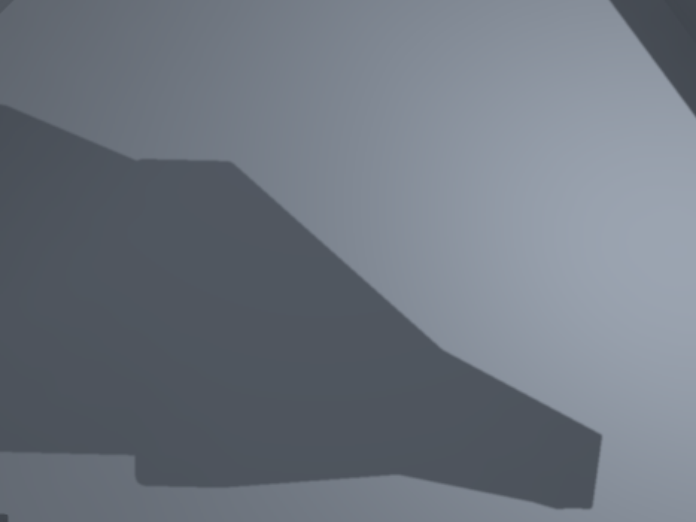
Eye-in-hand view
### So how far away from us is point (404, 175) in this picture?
12.8 centimetres

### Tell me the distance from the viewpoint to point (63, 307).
13.3 centimetres

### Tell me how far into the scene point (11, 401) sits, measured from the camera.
13.7 centimetres

